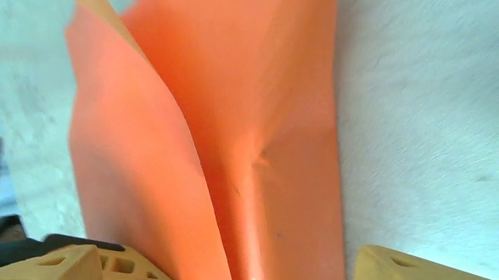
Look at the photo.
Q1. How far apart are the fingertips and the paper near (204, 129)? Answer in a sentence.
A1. The distance from the fingertips to the paper is 4.5 centimeters.

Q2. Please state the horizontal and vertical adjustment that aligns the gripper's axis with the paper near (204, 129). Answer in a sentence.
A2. To line the gripper up with the paper near (204, 129) in its own frame, it should move 0.9 centimeters to the left and 2.3 centimeters up.

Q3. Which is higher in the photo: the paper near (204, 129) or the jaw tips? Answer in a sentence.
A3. In the photo, the paper near (204, 129) appears higher than the jaw tips.

